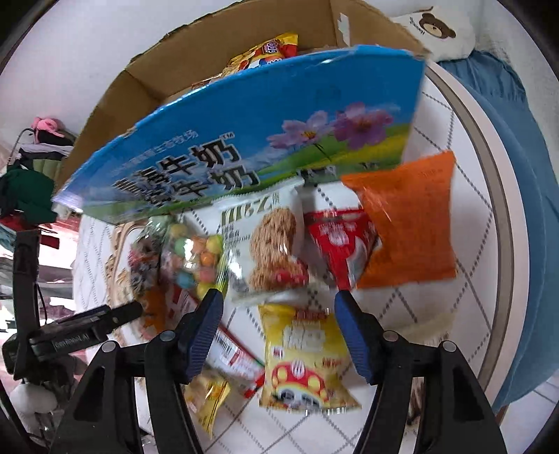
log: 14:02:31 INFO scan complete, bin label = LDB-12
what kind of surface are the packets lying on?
they're on a pale round tabletop with a printed pattern.
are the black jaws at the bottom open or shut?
they're open
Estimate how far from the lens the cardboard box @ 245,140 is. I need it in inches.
4.3
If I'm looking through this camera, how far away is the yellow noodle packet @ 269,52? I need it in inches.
6.8
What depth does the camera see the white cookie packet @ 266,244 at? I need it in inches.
5.9
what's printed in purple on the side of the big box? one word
flowers
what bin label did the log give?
the log gave the bin label as LDB-12.
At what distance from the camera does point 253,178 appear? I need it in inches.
6.1
